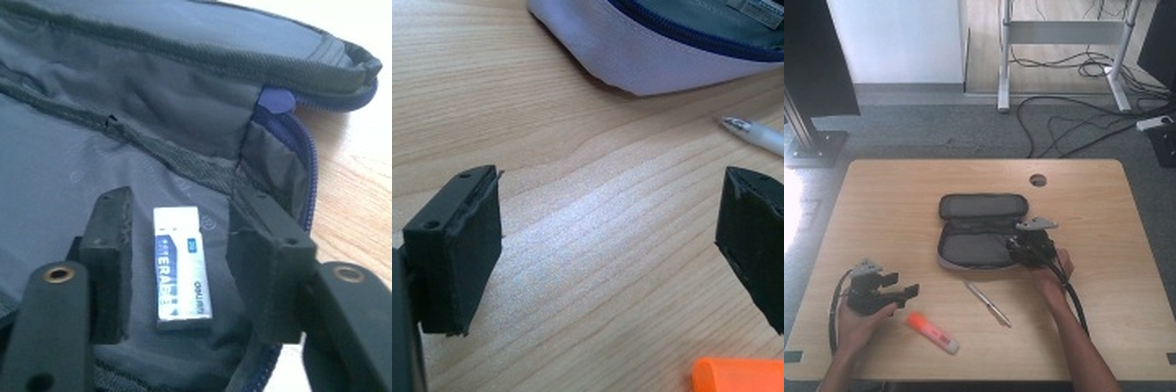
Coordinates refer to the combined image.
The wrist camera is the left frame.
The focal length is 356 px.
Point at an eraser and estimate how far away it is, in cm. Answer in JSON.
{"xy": [182, 266], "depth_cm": 12.1}
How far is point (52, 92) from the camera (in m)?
0.18
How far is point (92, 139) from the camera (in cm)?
16.7
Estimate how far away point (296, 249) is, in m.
0.07
